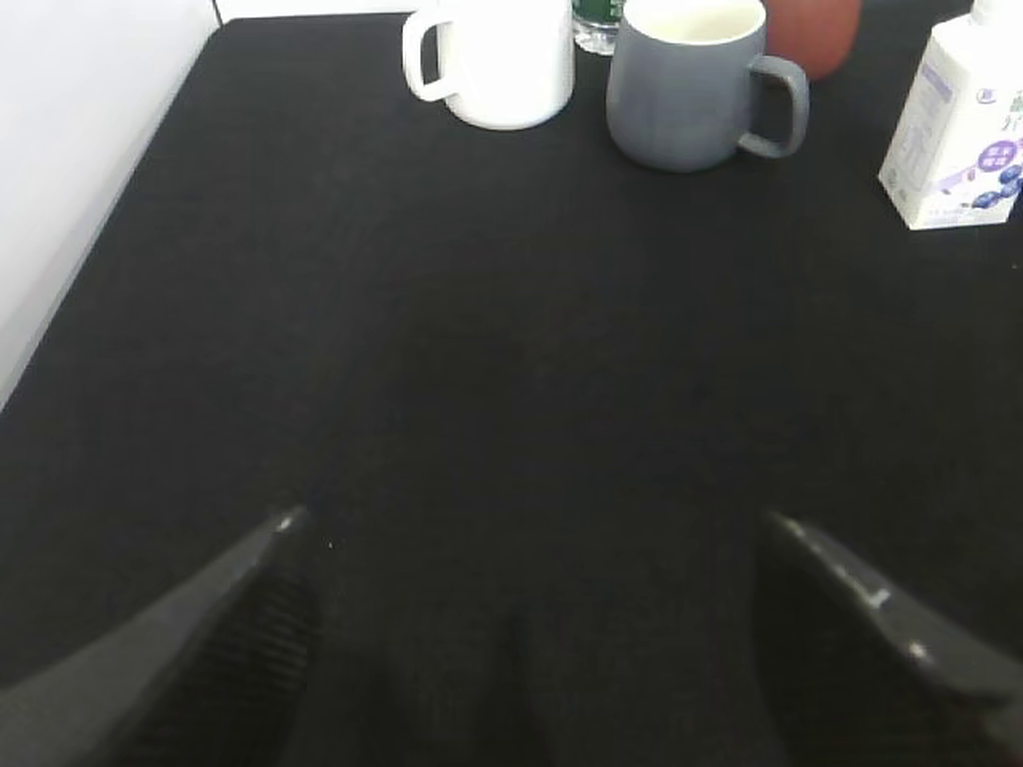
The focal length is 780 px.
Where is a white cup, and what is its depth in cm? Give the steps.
Location: (505, 55)
Opposite edges: (403, 64), (573, 64)
Size in pixels = 573 - 403 = 170 px
Real size ~ 10.9 cm
Depth = focal length * real size / size in pixels = 780 * 10.9 / 170 = 50.0 cm
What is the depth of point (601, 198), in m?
0.46
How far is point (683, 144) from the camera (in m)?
0.46
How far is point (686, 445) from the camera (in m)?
0.34
